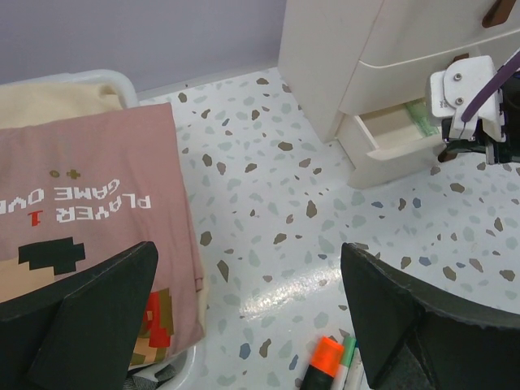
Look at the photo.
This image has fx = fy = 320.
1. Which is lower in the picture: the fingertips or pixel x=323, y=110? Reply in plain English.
The fingertips are lower in the picture.
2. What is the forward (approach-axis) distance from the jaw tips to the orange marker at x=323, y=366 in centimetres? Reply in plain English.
0.5 cm along the approach axis.
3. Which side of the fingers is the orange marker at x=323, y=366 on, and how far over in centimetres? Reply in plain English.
Roughly 6.8 cm to the right for the orange marker at x=323, y=366.
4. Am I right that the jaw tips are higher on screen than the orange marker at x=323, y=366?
Yes.
